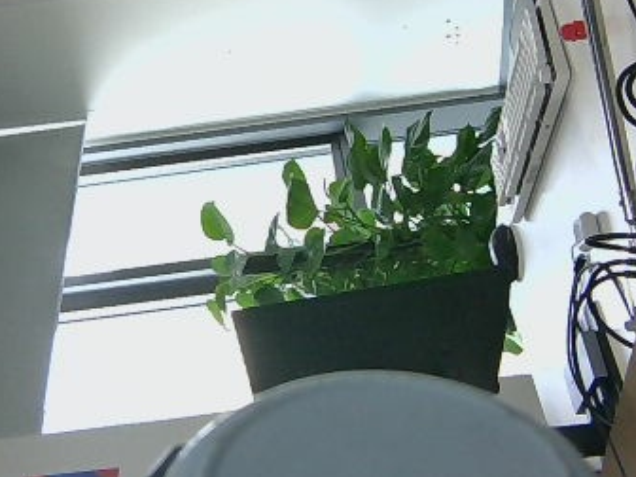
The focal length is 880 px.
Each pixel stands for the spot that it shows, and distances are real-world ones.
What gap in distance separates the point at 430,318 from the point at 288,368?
181 mm

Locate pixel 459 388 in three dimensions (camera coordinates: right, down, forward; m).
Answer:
(0.021, 0.023, 0.138)

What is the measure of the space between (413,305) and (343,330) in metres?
0.086

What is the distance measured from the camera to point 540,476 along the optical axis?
0.121m

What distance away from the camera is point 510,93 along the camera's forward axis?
4.346 ft

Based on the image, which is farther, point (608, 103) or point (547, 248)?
point (547, 248)

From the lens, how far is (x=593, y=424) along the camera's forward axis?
114.7cm

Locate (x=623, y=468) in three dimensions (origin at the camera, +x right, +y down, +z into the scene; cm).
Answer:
(29.9, 22.4, 89.4)

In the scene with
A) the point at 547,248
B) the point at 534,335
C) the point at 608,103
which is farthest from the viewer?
the point at 534,335

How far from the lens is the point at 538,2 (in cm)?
114.9

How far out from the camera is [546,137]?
1.238 meters

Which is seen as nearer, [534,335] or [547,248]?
[547,248]

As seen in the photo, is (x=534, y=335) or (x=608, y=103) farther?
(x=534, y=335)

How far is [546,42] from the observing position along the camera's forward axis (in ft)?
3.680

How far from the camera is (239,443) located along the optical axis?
126 mm

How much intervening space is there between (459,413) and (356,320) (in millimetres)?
894

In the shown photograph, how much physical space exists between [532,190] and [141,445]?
1840 mm

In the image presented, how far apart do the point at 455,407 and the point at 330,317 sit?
0.881m

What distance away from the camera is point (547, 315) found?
1.426 meters

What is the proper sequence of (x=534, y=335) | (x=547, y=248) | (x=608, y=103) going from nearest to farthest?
(x=608, y=103)
(x=547, y=248)
(x=534, y=335)

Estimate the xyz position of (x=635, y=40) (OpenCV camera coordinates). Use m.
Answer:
(0.320, -0.199, 0.881)

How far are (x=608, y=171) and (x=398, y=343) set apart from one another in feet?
1.043

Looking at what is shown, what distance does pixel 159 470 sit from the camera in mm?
133
